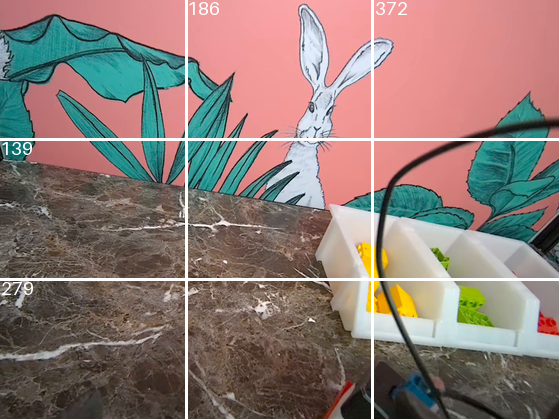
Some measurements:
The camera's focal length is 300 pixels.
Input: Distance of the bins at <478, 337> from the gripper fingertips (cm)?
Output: 40.4 cm.
